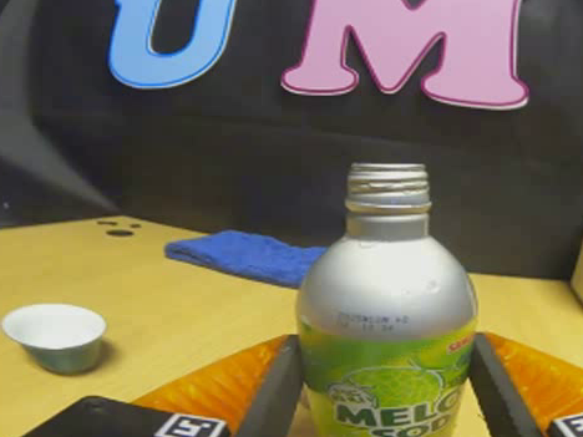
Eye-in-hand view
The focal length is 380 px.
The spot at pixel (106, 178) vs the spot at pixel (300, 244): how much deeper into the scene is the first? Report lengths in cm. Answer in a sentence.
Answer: Taking the spot at pixel (300, 244) as the reference, the spot at pixel (106, 178) is farther away by 12.9 centimetres.
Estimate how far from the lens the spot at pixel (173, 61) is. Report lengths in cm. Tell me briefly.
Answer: The spot at pixel (173, 61) sits 57.7 centimetres from the camera.
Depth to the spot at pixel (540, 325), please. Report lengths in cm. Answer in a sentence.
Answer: Seen from the camera, the spot at pixel (540, 325) lies at a depth of 33.7 centimetres.
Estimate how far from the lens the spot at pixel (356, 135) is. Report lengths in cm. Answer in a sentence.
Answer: From the lens, the spot at pixel (356, 135) is about 53.3 centimetres away.
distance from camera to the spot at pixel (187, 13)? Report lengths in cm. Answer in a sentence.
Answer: The image puts the spot at pixel (187, 13) at a depth of 54.2 centimetres.
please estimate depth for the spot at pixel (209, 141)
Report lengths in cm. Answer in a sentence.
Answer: In camera coordinates, the spot at pixel (209, 141) has a depth of 62.7 centimetres.
